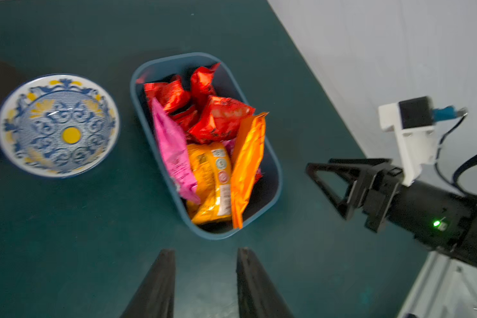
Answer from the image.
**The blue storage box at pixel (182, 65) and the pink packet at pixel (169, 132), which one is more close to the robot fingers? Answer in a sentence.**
Go with the pink packet.

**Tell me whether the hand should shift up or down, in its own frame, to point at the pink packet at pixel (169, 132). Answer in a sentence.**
Go down.

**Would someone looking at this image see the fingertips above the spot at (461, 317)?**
Yes.

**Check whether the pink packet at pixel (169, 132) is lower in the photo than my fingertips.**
No.

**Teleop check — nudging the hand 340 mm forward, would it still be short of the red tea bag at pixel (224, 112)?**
no

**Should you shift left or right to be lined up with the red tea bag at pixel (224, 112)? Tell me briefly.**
From what I can see, right.

